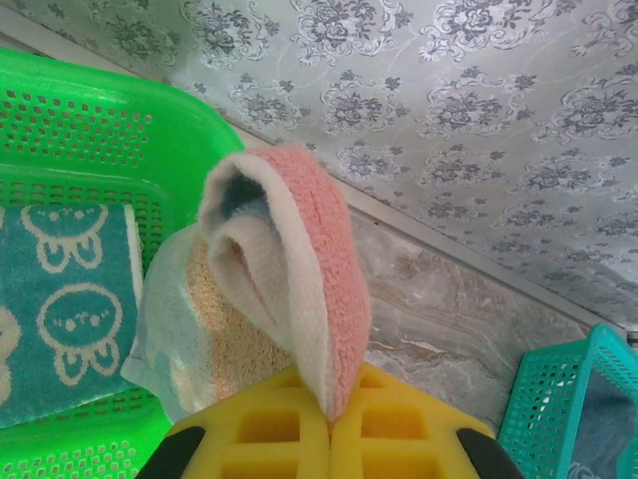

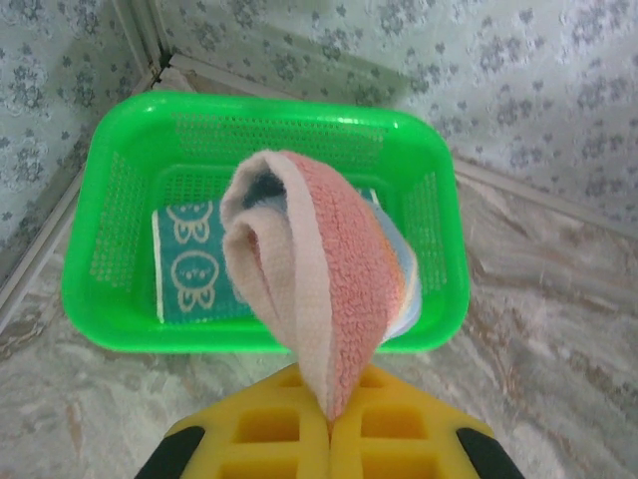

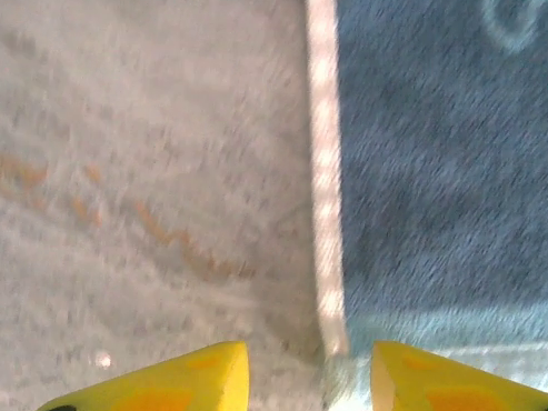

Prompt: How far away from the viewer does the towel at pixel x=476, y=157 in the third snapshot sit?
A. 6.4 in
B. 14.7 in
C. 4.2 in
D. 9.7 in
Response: C.

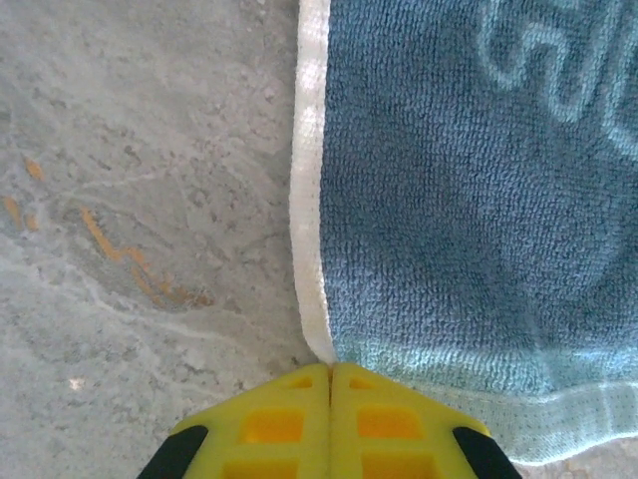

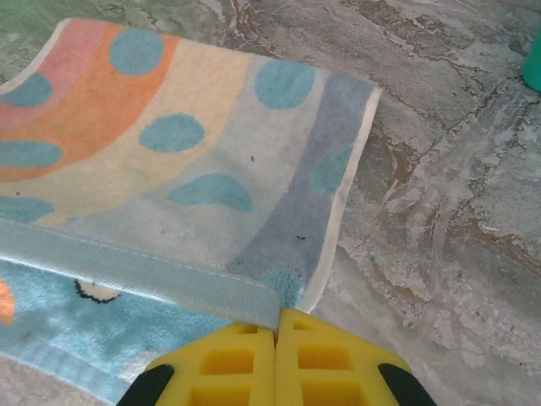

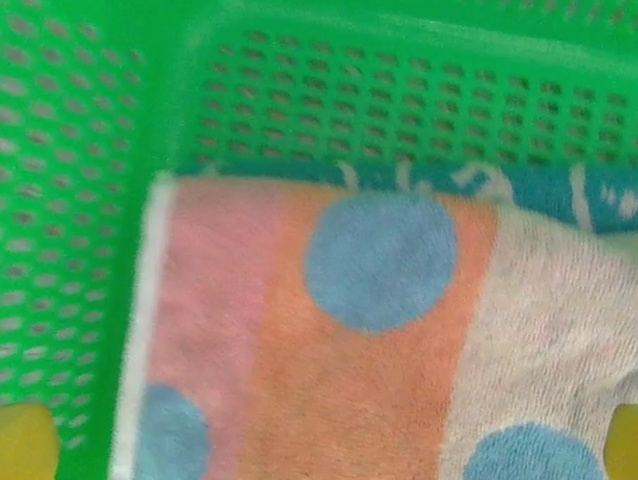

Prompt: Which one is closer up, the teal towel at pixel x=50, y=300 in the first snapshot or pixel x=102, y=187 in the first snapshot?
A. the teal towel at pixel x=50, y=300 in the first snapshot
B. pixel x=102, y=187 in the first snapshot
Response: A.

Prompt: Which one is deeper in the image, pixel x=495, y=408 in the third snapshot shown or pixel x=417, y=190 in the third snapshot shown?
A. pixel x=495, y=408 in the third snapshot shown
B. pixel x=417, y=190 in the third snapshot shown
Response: B.

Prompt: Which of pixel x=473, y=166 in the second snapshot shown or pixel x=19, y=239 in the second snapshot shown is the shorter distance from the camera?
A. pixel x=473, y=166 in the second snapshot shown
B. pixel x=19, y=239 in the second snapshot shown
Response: B.

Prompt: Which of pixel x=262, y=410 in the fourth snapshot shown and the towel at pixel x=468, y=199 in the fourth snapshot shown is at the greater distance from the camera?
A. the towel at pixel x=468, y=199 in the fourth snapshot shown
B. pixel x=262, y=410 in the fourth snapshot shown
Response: A.

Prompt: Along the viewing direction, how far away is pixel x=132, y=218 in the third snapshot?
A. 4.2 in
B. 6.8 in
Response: A.

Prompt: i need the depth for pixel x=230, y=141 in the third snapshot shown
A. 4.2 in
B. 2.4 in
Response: A.

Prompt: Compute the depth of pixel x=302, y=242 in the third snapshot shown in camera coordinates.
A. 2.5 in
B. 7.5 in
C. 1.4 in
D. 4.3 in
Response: D.

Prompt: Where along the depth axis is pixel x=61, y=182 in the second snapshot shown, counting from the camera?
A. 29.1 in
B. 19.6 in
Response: B.

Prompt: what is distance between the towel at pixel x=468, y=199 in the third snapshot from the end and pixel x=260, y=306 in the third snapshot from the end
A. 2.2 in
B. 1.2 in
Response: A.

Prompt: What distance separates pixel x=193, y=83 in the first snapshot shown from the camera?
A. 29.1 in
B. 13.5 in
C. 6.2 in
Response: B.

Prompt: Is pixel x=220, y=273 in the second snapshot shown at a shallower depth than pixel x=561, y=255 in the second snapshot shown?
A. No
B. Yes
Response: B.

